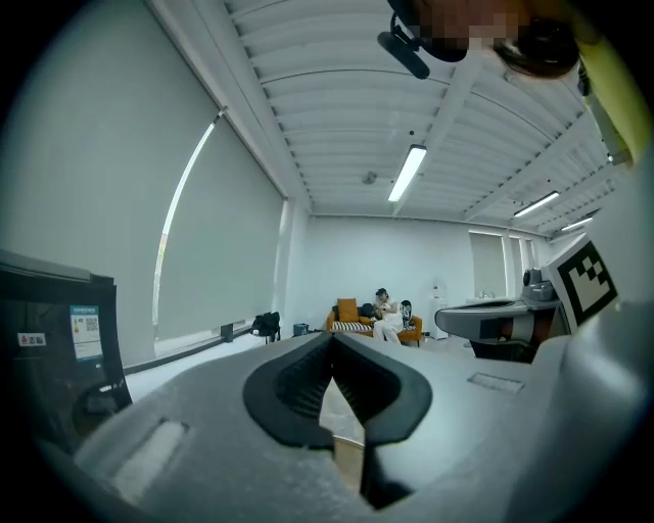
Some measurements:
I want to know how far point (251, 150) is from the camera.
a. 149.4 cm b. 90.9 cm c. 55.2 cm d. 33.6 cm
a
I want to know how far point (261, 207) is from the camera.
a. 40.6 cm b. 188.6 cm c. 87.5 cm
b
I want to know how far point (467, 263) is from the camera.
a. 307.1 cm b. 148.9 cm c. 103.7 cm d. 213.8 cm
a
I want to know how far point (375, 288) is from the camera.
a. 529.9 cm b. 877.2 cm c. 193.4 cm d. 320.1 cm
d
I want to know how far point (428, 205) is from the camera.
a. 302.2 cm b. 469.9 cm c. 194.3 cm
a
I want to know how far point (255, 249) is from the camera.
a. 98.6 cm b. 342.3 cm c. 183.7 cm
c
